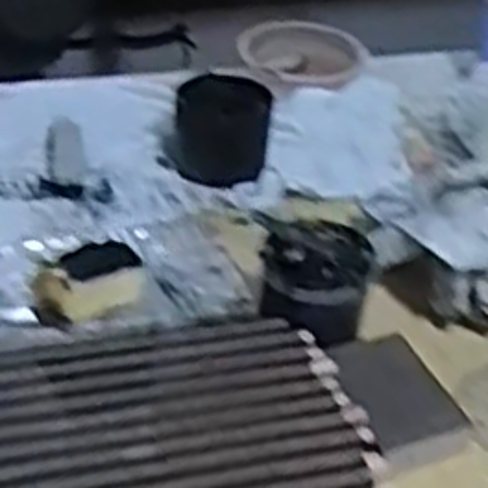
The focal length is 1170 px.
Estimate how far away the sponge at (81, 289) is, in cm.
73.7
